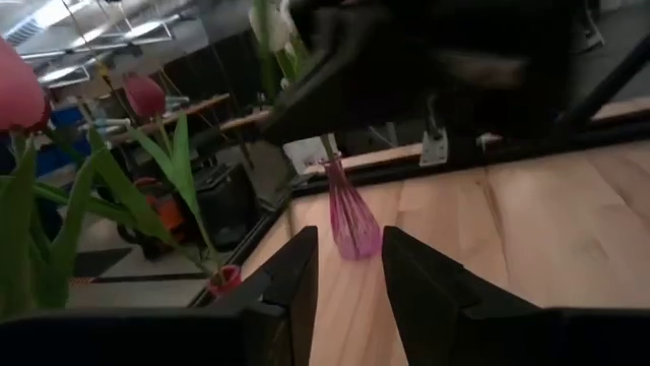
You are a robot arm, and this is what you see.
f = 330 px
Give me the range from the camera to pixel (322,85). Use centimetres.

15.8

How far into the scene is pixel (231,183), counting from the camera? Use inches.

95.4

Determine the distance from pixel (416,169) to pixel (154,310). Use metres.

0.618

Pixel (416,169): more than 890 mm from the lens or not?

No.

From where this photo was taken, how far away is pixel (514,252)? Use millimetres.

372

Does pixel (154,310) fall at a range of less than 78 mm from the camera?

Yes.

